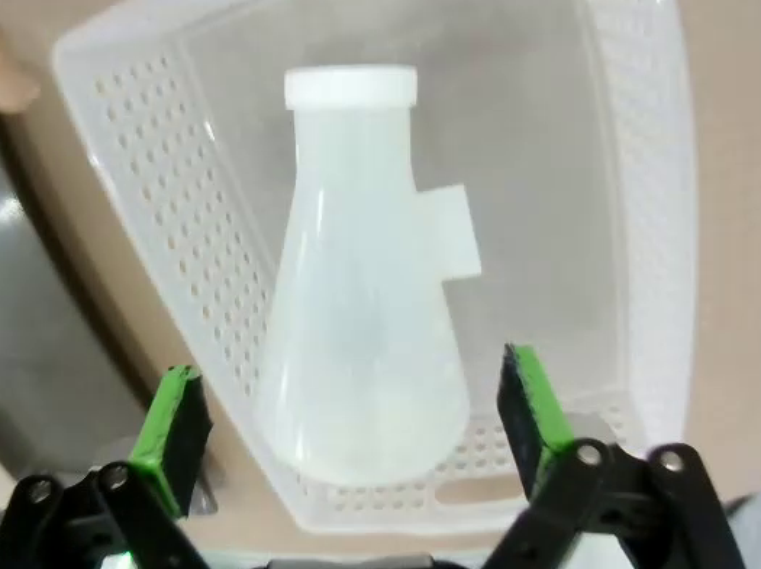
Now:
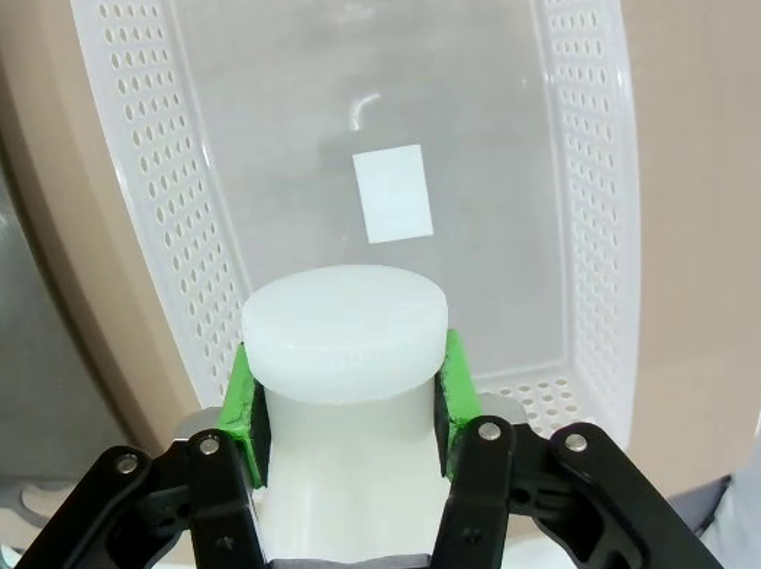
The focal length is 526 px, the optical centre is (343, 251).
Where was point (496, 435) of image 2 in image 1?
on the gripper
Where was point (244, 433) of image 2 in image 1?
on the gripper
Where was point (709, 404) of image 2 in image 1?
[751, 426]
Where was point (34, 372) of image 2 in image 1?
[86, 385]
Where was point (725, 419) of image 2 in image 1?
out of view
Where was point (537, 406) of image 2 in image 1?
hidden
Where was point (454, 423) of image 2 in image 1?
on the gripper
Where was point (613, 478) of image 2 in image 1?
on the gripper
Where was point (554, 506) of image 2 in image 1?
on the gripper
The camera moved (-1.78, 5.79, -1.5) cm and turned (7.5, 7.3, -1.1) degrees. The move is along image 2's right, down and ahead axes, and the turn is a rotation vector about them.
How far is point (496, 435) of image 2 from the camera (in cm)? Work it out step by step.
In image 1: it moves with the camera, so can't triangulate
Estimated depth ≈ 10.2 cm
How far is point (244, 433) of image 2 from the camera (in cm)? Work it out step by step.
In image 1: it moves with the camera, so can't triangulate
Estimated depth ≈ 11.2 cm
